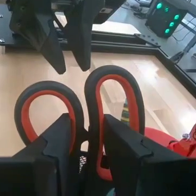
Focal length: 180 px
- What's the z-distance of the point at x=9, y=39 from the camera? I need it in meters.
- Approx. 0.313m.
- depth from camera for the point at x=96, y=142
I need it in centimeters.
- Approx. 10.2cm.
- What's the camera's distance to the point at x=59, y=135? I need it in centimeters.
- Approx. 7.6cm.
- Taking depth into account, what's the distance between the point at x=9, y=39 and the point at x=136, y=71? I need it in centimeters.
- Approx. 29.5cm.
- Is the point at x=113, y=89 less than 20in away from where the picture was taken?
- Yes.
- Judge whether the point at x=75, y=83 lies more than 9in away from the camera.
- Yes.
